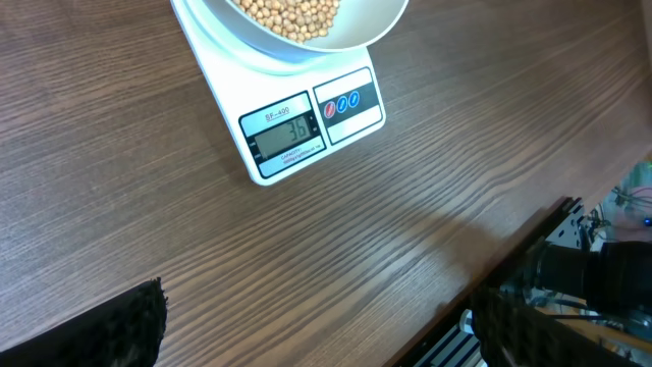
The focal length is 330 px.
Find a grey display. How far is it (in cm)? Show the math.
Position in the image: (290, 133)
Endpoints: (259, 148), (307, 125)
Apparent span = sqrt((307 - 259)**2 + (148 - 125)**2) = 53 px
True span ~ 4.7 cm
Distance from the camera = focal length * true span / apparent span = 330 * 4.7 / 53 = 29.3 cm
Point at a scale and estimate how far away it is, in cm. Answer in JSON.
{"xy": [300, 107], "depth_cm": 28.3}
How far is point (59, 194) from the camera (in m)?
0.222
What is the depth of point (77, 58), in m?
0.225
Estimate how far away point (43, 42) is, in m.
0.216
